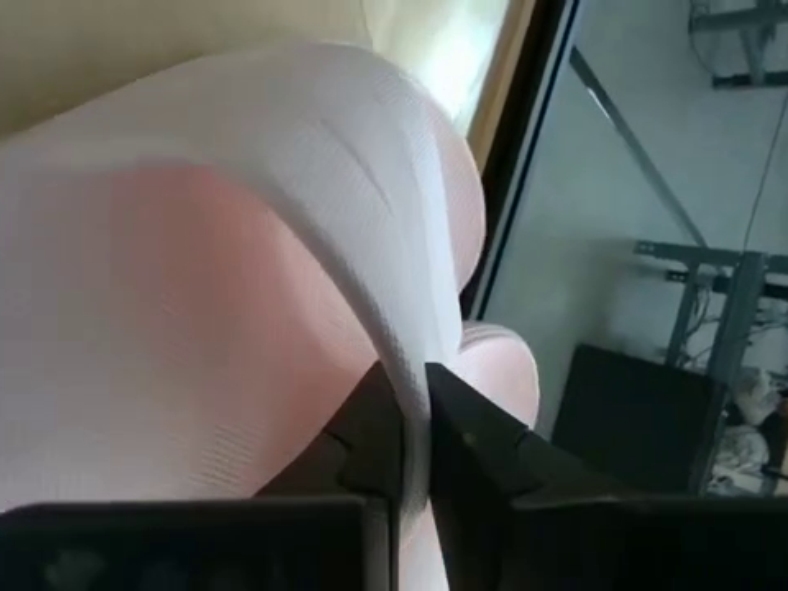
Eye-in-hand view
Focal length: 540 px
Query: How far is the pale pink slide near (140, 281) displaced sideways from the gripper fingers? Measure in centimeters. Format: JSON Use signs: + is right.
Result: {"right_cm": -6.7}
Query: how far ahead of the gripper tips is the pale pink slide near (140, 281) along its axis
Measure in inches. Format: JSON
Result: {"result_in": 1.1}
